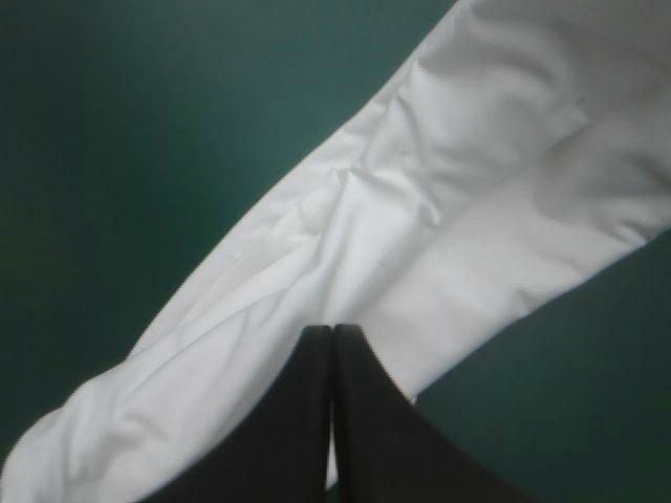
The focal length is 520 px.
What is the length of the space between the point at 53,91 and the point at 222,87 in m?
0.10

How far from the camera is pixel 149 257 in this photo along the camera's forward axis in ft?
0.93

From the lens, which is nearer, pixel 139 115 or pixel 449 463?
pixel 449 463

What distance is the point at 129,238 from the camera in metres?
0.29

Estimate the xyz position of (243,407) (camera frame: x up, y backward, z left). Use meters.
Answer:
(-0.087, -0.250, 0.042)

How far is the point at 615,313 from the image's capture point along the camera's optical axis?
262 millimetres

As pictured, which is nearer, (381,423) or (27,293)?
(381,423)

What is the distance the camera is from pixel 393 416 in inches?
3.12

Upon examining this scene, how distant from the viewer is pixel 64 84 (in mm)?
294

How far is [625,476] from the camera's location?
0.26 meters

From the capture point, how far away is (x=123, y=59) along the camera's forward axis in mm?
293

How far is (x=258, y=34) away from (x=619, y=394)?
0.27 meters

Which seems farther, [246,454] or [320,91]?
[320,91]

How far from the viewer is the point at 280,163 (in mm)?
284

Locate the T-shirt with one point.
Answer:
(450, 178)

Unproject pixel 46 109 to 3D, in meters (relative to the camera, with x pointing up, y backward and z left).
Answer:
(0.065, -0.293, 0.159)

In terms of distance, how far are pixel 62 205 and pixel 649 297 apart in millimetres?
312

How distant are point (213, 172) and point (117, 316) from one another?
0.09 m
